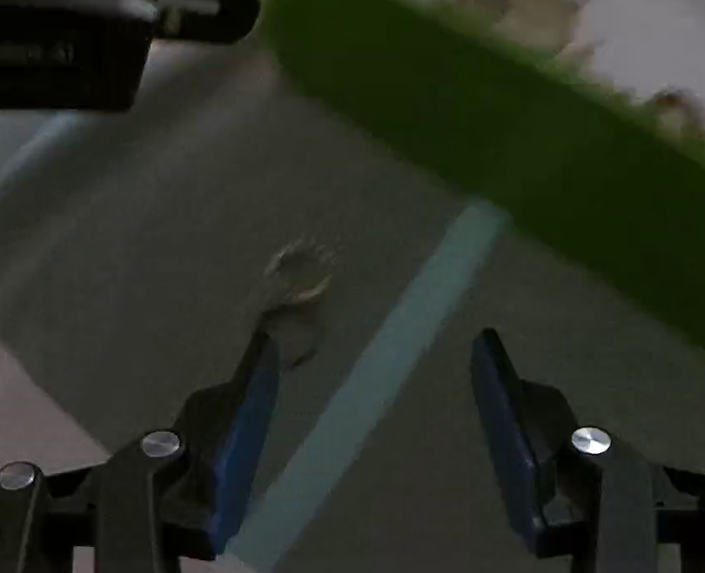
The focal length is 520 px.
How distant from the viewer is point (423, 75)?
15.1cm

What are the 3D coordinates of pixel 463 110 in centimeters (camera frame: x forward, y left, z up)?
(15.1, -3.5, 5.4)

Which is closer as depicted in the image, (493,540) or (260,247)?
(493,540)

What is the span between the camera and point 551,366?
15.4 cm

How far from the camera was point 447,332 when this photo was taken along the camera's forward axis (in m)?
0.162

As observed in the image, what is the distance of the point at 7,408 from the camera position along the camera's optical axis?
0.514ft

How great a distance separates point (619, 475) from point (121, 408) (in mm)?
147

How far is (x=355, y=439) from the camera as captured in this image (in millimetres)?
150

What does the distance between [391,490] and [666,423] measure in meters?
0.090

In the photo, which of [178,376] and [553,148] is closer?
[553,148]

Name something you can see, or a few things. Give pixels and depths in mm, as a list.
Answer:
- tabletop [118, 273]: 179 mm

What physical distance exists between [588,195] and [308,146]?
0.359ft

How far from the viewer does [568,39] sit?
184 mm

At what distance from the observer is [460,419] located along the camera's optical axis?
15.0 centimetres

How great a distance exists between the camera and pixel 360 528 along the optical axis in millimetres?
139

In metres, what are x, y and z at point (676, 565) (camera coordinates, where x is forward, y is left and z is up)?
(0.122, -0.098, -0.092)

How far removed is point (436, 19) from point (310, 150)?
82mm

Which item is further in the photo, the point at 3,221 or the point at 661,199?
the point at 3,221
